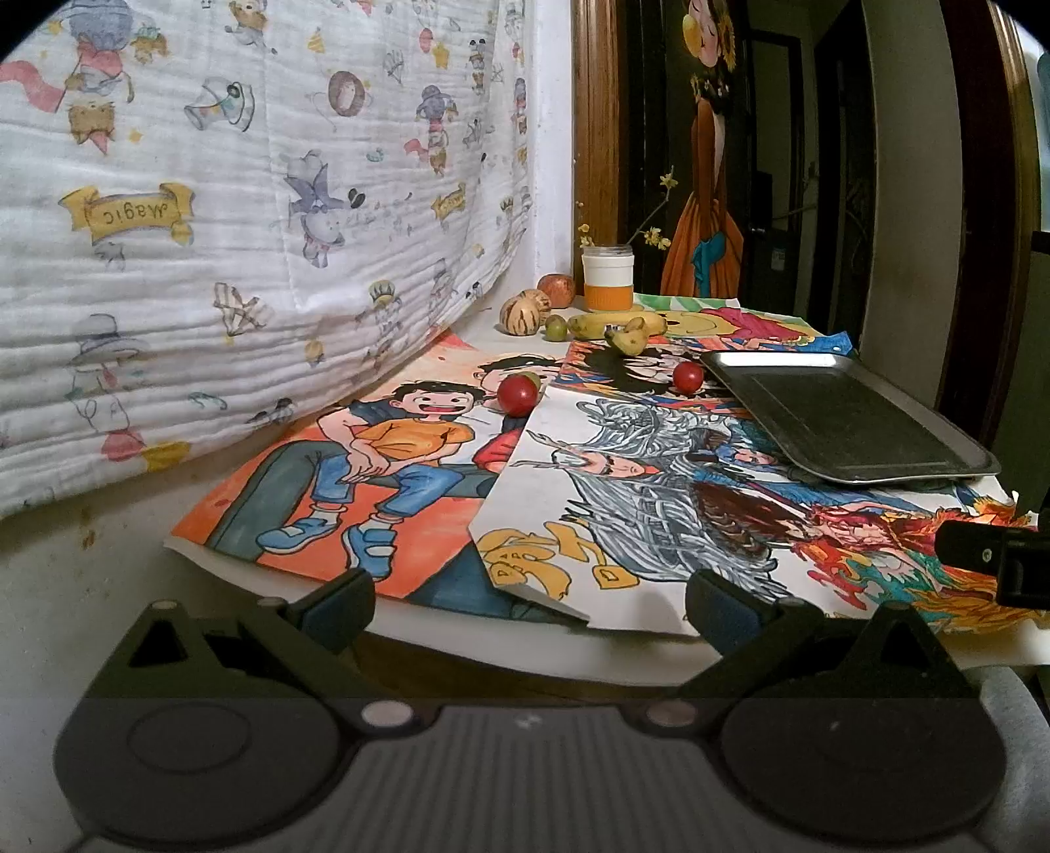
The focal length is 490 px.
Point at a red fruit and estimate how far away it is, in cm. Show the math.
Location: (517, 394)
Edge pixels: (502, 380), (532, 410)
Size in pixels = √((532 − 502)² + (410 − 380)²) = 42 px
Actual size ≈ 3.1 cm
Distance from the camera = focal length × actual size ÷ size in pixels = 490 × 3.1 ÷ 42 = 36.2 cm
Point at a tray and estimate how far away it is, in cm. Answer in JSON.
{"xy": [919, 453], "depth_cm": 30.3}
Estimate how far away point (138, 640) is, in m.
0.062
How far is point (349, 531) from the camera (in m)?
0.218
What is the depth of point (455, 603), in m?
0.182
